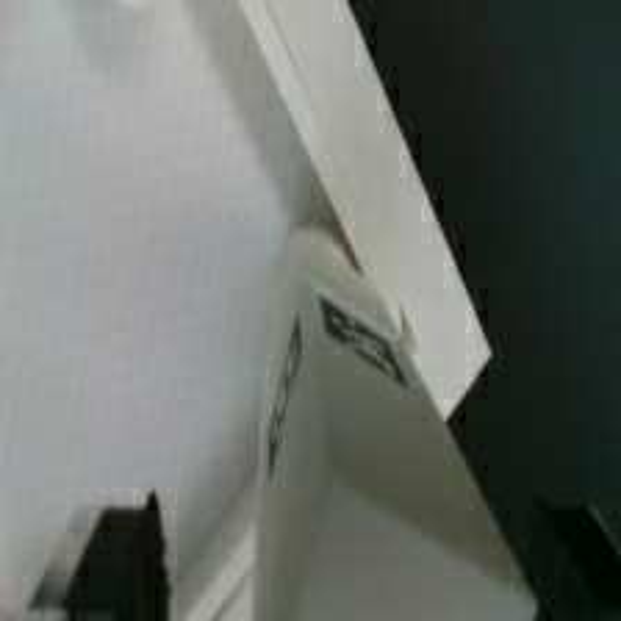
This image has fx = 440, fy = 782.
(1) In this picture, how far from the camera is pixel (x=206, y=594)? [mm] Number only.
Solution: 177
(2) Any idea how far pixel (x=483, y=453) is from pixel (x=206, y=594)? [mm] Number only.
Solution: 127
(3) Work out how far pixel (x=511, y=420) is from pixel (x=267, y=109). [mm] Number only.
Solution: 134
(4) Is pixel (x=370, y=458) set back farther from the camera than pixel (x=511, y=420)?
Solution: no
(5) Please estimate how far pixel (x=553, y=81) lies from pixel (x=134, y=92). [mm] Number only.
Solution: 167
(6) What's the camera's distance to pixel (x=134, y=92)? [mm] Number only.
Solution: 166
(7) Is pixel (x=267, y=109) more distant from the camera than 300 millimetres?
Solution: no
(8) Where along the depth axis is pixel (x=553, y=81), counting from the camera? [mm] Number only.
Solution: 181
